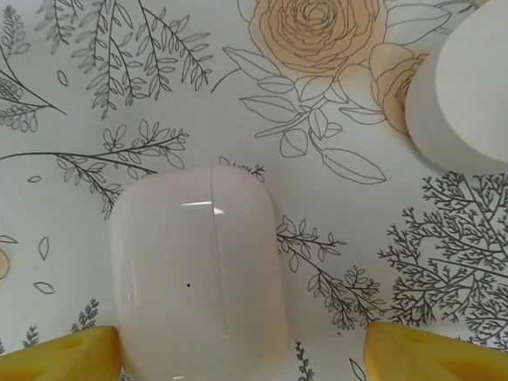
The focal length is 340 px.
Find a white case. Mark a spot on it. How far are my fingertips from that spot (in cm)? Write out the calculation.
Where the fingertips would meet: pixel (243, 341), depth ≈ 9.3 cm
White case: pixel (193, 272), depth ≈ 8.8 cm
Ahead = object depth − fingertip depth = 8.8 − 9.3 = -0.5 cm
Right of the fingertips ≈ -1.3 cm
Down from the fingertips ≈ -2.0 cm
Total distance = √(ahead² + right² + down²) = √((-0.5)² + (-1.3)² + (-2.0)²) = 2.4 cm
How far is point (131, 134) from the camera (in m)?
0.108
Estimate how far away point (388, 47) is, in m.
0.106
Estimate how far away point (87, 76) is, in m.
0.110
